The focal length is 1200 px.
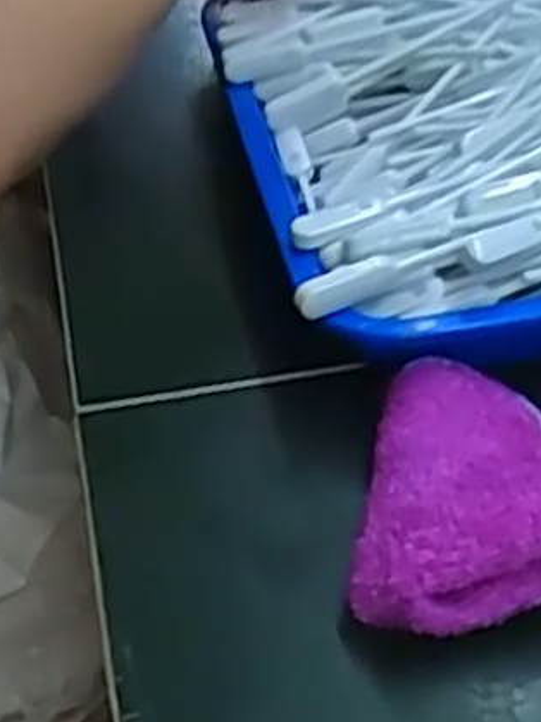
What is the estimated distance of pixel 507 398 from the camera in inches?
18.61

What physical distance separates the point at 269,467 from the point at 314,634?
9.1cm

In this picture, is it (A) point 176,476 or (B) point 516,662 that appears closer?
(B) point 516,662

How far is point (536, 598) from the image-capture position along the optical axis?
401mm

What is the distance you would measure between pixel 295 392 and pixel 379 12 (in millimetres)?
236

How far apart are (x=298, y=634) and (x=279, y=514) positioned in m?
0.06

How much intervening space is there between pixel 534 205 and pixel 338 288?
94 millimetres

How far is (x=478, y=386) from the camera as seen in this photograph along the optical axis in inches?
18.72

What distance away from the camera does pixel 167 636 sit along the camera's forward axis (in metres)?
0.41

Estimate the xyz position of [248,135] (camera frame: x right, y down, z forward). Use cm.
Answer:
(-1.1, -11.5, 64.1)

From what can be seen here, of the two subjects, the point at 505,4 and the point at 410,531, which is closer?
the point at 410,531

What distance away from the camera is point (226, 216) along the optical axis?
0.84m

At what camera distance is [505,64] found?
618 millimetres

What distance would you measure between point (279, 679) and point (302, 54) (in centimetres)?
36.6

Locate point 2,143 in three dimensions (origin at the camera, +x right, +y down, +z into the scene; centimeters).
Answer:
(-10.6, -8.5, 49.6)

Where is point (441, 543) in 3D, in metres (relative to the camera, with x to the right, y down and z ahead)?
(0.058, 0.061, 0.396)

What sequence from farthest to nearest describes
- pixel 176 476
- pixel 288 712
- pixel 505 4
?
pixel 505 4 → pixel 176 476 → pixel 288 712

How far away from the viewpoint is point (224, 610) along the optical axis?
0.42 meters

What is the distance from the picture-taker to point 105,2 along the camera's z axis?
1.724 ft

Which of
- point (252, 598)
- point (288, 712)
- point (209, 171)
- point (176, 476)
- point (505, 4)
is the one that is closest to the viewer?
point (288, 712)

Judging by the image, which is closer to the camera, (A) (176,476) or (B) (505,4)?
(A) (176,476)

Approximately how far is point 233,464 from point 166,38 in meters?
0.39

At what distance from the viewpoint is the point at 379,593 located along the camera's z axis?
1.309 feet
